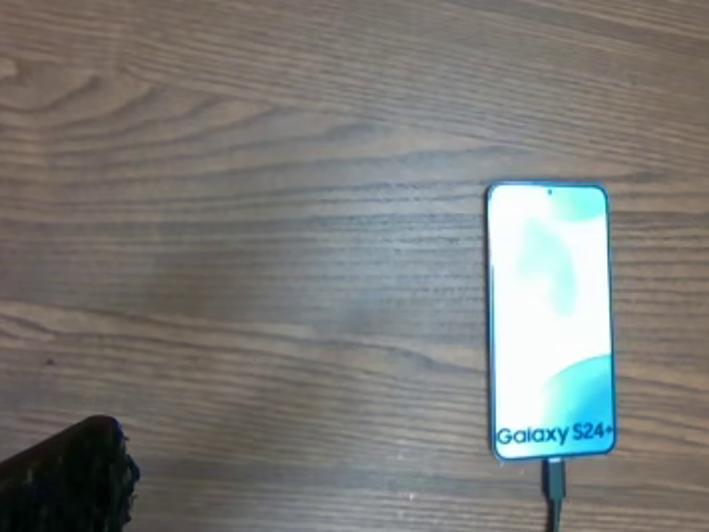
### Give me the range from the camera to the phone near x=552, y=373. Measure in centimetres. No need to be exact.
Somewhere near 37 centimetres.

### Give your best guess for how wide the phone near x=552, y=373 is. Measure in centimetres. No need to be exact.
7 centimetres wide.

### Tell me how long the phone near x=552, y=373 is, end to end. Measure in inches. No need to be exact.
Looks like 6 inches.

